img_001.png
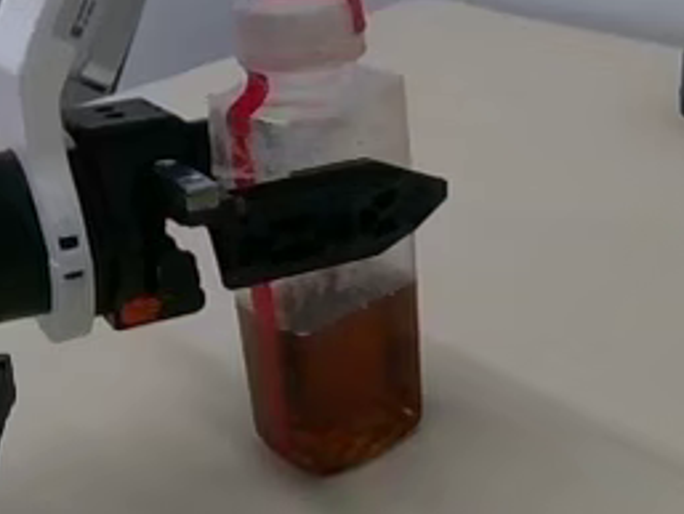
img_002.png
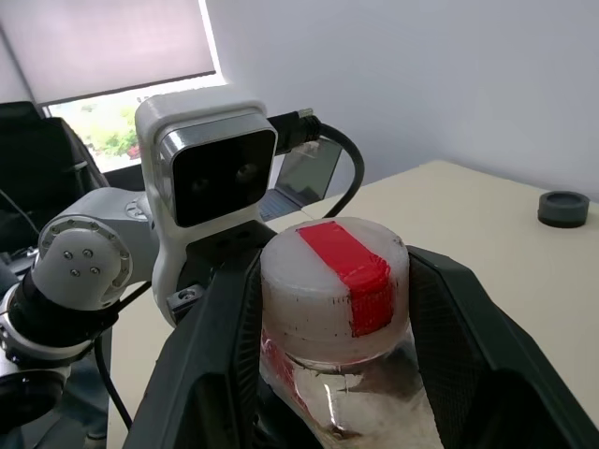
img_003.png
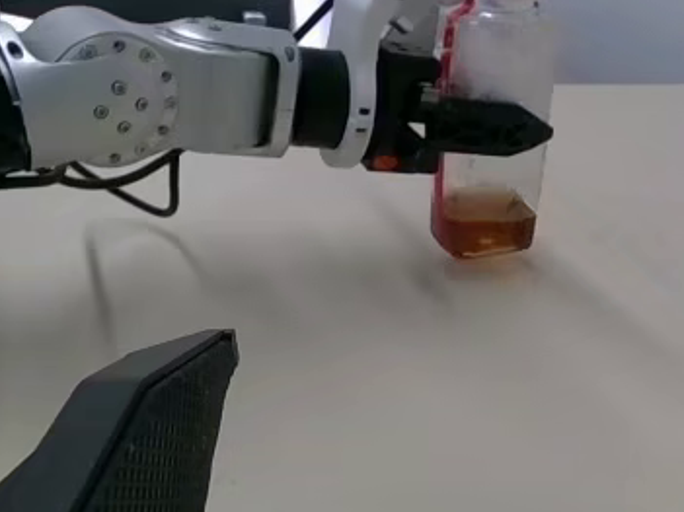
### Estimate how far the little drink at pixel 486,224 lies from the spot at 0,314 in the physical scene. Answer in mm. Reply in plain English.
Somewhere around 262 millimeters.

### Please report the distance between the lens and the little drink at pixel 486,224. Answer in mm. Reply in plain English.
About 448 millimeters.

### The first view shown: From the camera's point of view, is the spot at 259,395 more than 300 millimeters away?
yes

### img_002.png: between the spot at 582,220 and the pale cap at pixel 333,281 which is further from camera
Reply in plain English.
My answer is the spot at 582,220.

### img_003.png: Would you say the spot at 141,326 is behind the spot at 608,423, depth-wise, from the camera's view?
yes

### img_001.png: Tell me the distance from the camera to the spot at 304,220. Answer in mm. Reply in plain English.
Depth: 304 millimeters.

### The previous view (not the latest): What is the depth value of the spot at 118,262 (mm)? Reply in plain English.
229 millimeters.

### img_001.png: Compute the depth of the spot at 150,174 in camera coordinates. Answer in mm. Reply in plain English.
About 303 millimeters.

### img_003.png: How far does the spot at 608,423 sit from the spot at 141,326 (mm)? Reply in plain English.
About 231 millimeters apart.

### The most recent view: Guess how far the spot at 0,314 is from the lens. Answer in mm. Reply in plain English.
395 millimeters, roughly.

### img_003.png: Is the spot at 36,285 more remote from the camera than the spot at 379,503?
yes

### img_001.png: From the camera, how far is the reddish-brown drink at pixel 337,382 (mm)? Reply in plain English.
Approximately 350 millimeters.

